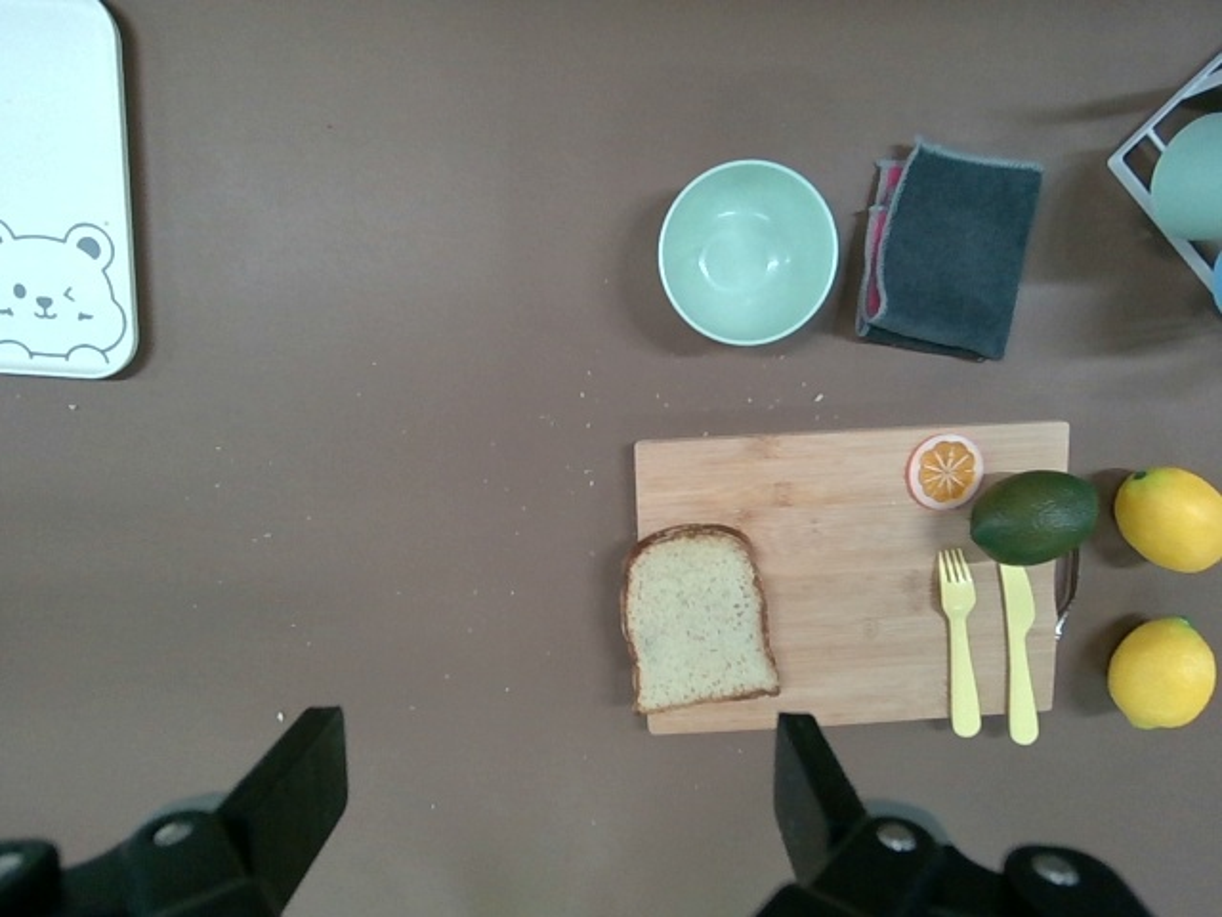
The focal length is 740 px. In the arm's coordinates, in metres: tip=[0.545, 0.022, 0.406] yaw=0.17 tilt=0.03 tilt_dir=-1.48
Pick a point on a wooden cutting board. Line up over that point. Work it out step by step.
Wooden cutting board: at (846, 545)
Spot straight below the gripper: (598, 459)
Error right in the picture ≈ 0.189 m
Error up in the picture ≈ -0.068 m
Picture right, in the arm's axes = (cos(yaw), sin(yaw)) = (cos(0.17), sin(0.17)) = (0.986, 0.169)
Picture up, in the arm's axes = (-sin(yaw), cos(yaw)) = (-0.169, 0.986)
Move = error right × picture right + error up × picture up = 0.189 × (0.986, 0.169) + (-0.068) × (-0.169, 0.986) = (0.198, -0.035) m
Target = tip + move = (0.545, 0.022) + (0.198, -0.035) = (0.743, -0.013) m
Distance to move = √(0.198² + (-0.035)²) = 0.201 m
Lined up before moving (within 0.02 m)? 0.201 ≥ 0.02, so no
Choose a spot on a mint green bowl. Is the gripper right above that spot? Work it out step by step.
Mint green bowl: at (749, 249)
Spot straight below the gripper: (598, 459)
Error right in the picture ≈ 0.111 m
Error up in the picture ≈ 0.152 m
Picture right, in the arm's axes = (cos(yaw), sin(yaw)) = (cos(0.17), sin(0.17)) = (0.986, 0.169)
Picture up, in the arm's axes = (-sin(yaw), cos(yaw)) = (-0.169, 0.986)
Move = error right × picture right + error up × picture up = 0.111 × (0.986, 0.169) + 0.152 × (-0.169, 0.986) = (0.084, 0.169) m
Target = tip + move = (0.545, 0.022) + (0.084, 0.169) = (0.629, 0.191) m
Distance to move = √(0.084² + 0.169²) = 0.189 m
Lined up (within 0.02 m)? 0.189 ≥ 0.02, so no
